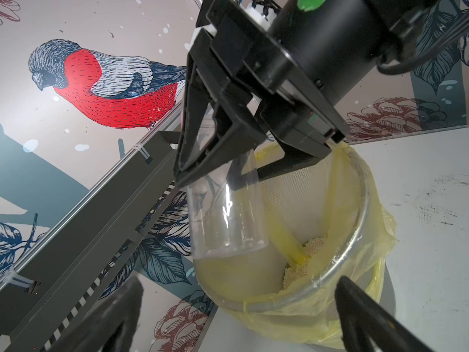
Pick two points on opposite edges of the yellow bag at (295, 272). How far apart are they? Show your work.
Real size ≈ 18.7 cm
Opposite edges: (248, 327), (374, 183)
Size in pixels = sqrt((374 - 248)^2 + (327 - 183)^2) = 191 px
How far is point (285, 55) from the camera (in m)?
0.07
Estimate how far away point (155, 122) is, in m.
0.52
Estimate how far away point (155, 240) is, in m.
0.51
